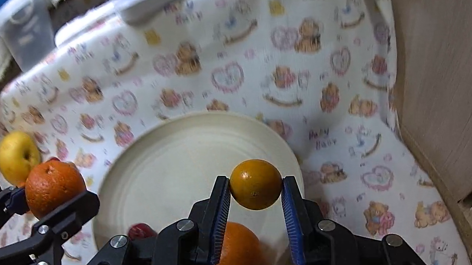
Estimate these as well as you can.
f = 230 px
Can you tell whether the small yellow-orange citrus is broader than 1 cm? Write 1 for yes and 0 for no.
=> 1
From the camera's point of view, is the tangerine or the small red fruit farther away?
=> Of the small red fruit and the tangerine, the one with the larger depth is the small red fruit.
